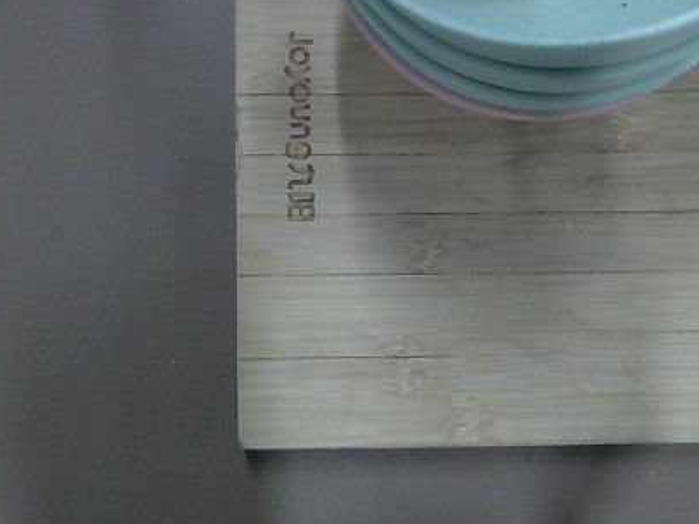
Input: Do you see a wooden board anywhere? Yes or no?
Output: Yes
Input: does point (9, 159) sit further than 100 mm away from the lens
Yes or no?
Output: Yes
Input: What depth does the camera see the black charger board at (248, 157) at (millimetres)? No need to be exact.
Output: Not in this picture
Input: What distance is point (417, 434) from the camera at (millimetres)? No need to be exact.
Output: 297 mm
